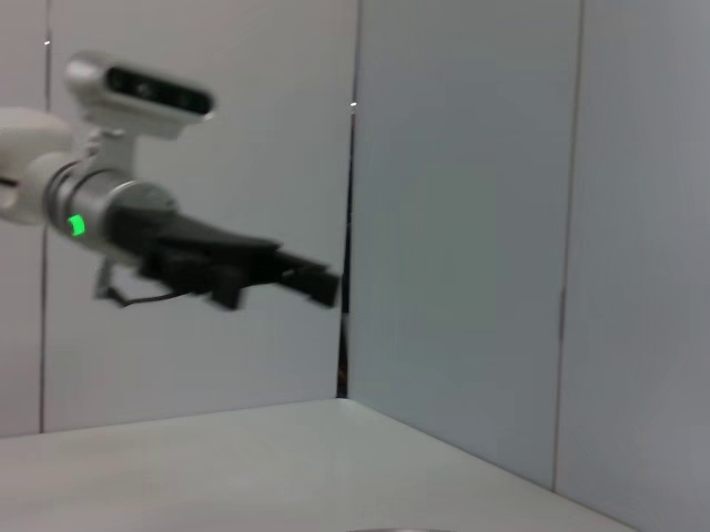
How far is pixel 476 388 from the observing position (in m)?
0.770

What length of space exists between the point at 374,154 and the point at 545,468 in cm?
47.4

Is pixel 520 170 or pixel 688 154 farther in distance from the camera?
pixel 520 170

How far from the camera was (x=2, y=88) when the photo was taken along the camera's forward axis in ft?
2.468

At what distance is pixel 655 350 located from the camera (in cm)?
57.7

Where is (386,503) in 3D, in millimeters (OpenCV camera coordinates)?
(23, 223, 636)

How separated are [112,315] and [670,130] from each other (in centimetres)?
65.0

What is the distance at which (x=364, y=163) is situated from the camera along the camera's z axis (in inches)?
37.93

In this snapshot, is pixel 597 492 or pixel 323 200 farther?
pixel 323 200

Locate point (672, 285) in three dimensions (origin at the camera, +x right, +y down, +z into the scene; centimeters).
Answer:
(25.7, 1.5, 56.1)

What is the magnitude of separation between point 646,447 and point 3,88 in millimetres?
753

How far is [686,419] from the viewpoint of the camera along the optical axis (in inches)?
21.82

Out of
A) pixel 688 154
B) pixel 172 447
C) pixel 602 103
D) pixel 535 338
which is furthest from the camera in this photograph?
pixel 172 447

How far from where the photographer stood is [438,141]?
818 millimetres

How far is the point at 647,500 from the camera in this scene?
1.924 ft

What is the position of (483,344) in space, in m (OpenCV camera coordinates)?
(0.136, 0.086, 0.757)

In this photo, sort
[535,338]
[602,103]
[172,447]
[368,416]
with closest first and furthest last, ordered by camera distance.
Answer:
1. [602,103]
2. [535,338]
3. [172,447]
4. [368,416]

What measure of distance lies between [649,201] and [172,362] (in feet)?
1.983

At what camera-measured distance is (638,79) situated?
58.6 centimetres

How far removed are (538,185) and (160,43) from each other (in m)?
0.491

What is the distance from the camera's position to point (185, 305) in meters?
0.881

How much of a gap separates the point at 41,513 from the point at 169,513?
0.107m

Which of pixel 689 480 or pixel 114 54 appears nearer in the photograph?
pixel 689 480
